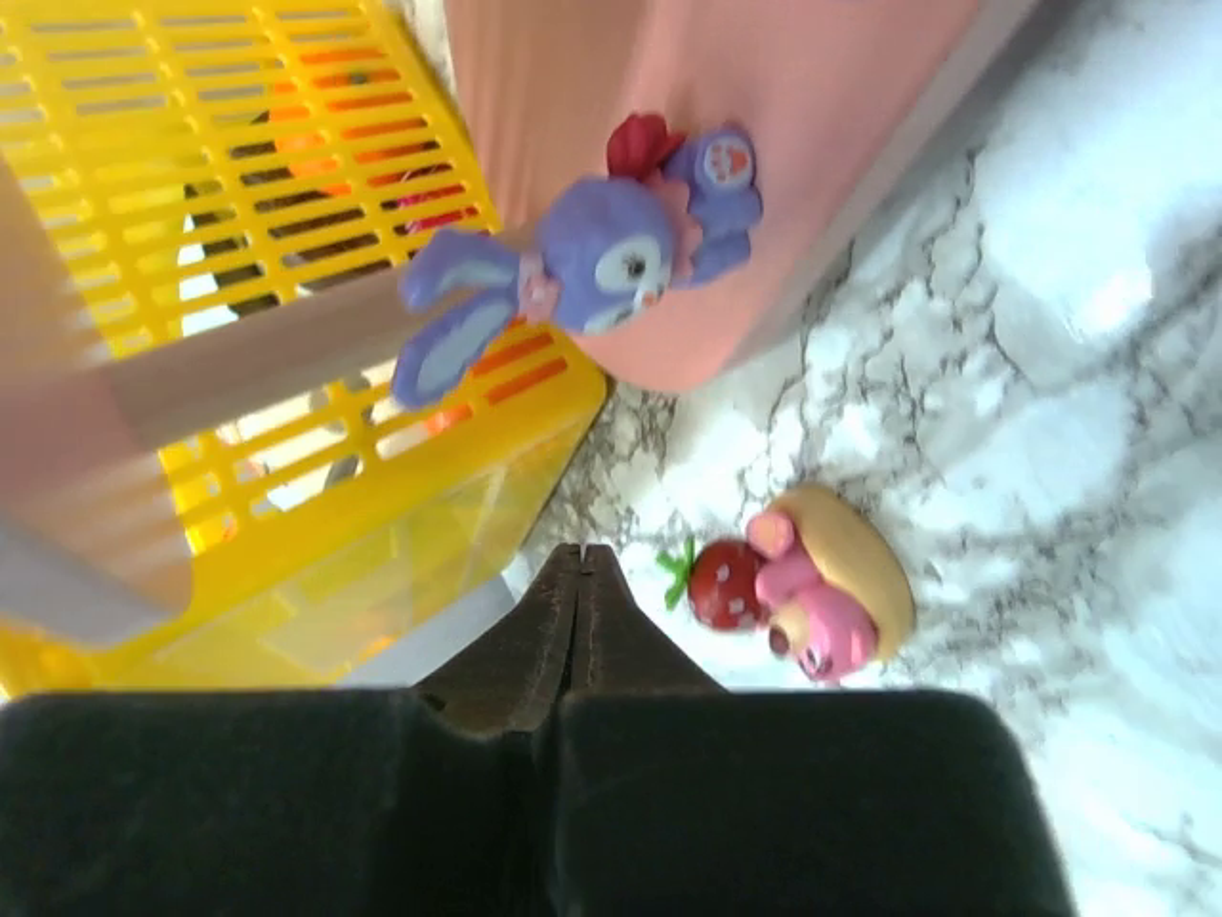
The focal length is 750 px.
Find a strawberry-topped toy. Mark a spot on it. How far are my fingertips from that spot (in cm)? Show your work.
Where the fingertips would meet: pixel (585, 561), depth ≈ 14.9 cm
Strawberry-topped toy: pixel (715, 577), depth ≈ 23.4 cm
Forward = object depth - fingertip depth = 23.4 - 14.9 = 8.5 cm
Right of the fingertips ≈ 3.7 cm
Down from the fingertips ≈ 1.6 cm
Distance = √(forward² + right² + down²) = √(8.5² + 3.7² + 1.6²) = 9.4 cm
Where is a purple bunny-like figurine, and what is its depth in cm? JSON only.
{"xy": [655, 228], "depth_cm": 15.5}
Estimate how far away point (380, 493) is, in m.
0.287
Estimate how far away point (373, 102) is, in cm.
35.4
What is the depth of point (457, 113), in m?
0.370
